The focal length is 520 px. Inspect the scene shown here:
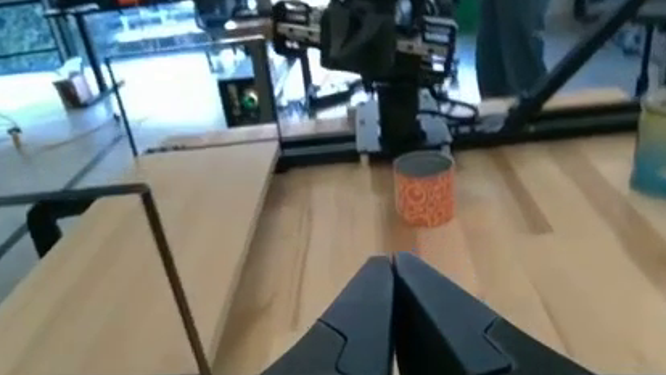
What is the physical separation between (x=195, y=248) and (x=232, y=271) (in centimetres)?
5.9

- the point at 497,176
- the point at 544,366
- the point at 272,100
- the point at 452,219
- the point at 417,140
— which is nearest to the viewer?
the point at 544,366

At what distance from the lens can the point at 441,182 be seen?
523mm

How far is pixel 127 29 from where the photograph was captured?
151.99 inches

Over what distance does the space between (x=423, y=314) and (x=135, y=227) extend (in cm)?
49.4

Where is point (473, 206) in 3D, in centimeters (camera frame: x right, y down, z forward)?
(15.5, 2.1, 57.0)

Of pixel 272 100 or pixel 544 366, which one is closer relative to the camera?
pixel 544 366

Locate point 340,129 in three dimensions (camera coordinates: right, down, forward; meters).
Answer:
(0.011, -0.086, 0.776)

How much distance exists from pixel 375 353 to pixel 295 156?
655 mm

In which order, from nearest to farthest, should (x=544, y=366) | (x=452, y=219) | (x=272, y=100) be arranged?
(x=544, y=366) → (x=452, y=219) → (x=272, y=100)

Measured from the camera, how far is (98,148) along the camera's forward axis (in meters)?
3.212

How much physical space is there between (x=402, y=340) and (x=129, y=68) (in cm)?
457.1

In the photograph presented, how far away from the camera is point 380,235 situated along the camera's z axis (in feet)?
1.781

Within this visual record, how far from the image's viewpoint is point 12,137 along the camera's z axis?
3.485 meters

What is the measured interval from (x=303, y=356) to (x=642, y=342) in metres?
0.395

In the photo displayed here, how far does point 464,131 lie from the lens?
2.323 ft

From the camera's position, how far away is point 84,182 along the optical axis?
2.781 metres

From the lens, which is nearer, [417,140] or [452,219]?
[452,219]

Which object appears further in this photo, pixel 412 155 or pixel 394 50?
pixel 412 155

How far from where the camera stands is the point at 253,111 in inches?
100.25

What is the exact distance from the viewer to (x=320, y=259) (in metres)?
0.517

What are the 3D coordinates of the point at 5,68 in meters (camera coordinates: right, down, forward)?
(-2.576, -0.938, 4.101)

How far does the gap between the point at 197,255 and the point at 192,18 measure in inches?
145.67
